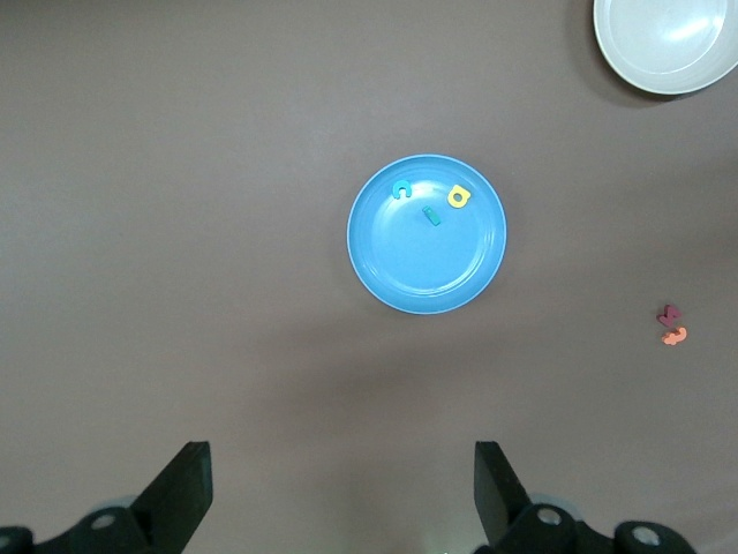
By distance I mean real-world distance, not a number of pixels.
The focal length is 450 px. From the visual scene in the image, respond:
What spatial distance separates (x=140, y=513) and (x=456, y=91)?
21.46 inches

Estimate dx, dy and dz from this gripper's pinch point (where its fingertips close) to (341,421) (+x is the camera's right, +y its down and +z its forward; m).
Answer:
(-0.032, 0.131, 0.455)

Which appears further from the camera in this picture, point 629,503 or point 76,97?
point 629,503

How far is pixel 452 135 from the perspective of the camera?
21.80 inches

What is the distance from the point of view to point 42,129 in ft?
1.814

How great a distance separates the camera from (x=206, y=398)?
614 millimetres

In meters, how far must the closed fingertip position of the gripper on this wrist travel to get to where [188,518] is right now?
0.056

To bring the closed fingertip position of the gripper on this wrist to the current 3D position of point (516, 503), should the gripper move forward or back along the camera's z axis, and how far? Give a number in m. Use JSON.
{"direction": "back", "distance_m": 0.051}

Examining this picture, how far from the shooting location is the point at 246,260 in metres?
0.581

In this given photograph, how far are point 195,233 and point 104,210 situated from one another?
120 millimetres

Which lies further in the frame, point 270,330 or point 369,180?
point 270,330

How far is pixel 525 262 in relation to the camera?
581 mm

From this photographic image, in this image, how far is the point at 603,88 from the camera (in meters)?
0.543

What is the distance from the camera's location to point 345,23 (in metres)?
0.531

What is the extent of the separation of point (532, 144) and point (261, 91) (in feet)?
1.120

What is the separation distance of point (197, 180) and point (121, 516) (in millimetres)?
519

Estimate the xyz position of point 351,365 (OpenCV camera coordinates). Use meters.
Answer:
(-0.029, 0.112, 0.605)

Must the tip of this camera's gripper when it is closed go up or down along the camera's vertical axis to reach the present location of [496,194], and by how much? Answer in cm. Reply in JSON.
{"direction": "up", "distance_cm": 16.7}

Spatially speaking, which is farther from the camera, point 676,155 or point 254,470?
point 254,470

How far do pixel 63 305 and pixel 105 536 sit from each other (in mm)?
607

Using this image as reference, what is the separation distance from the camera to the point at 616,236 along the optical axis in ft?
1.885

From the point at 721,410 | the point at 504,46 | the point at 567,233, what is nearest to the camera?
the point at 504,46

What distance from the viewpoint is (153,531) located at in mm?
113

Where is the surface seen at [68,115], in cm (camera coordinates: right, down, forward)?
(-37.8, -20.6, 55.0)

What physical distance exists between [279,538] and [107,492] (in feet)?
0.843

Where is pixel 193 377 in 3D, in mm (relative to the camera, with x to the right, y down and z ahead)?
(-245, 131, 609)

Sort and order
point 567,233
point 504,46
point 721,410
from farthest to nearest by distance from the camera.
point 721,410, point 567,233, point 504,46
